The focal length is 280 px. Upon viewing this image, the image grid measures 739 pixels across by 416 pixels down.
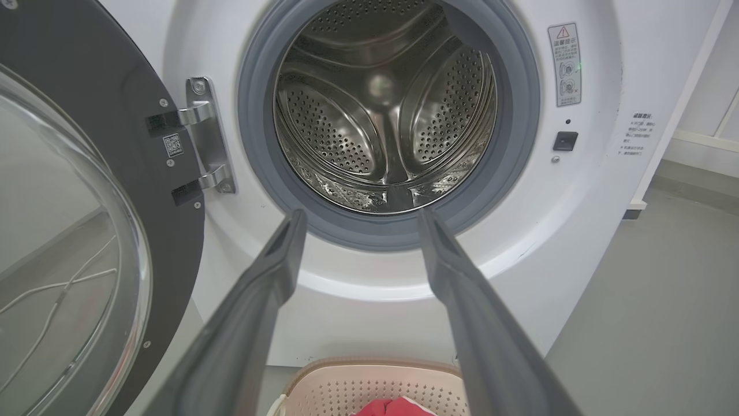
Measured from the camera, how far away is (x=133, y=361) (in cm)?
19.9

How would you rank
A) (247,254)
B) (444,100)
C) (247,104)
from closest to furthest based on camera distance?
(247,104) → (247,254) → (444,100)

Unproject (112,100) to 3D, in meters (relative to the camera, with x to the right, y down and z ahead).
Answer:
(-0.208, -0.081, 0.223)

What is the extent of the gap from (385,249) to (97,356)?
31.8 cm

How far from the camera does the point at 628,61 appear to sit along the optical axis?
260mm

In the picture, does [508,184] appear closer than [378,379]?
Yes

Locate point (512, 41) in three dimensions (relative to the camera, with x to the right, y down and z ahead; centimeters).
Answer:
(14.2, -15.4, 27.3)

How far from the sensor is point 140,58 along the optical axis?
0.775ft

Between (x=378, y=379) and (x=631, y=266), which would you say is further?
(x=631, y=266)

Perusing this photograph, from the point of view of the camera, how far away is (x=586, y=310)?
688 millimetres

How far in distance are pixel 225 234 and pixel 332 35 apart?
21.73 inches

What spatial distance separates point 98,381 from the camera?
0.204 meters

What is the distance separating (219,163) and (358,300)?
27.6cm

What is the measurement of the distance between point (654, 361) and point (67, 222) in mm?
976

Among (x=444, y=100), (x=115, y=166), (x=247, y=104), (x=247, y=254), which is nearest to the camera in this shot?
(x=115, y=166)

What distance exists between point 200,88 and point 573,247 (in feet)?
1.628

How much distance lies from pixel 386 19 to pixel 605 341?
89.2 cm

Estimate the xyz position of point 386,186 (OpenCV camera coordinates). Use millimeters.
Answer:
(50, -34, 780)

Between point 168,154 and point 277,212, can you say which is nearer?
point 168,154

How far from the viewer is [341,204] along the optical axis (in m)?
0.471

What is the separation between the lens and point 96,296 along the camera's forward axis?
0.814 ft

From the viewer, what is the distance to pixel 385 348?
1.635 feet

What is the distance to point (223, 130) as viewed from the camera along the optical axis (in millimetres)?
335
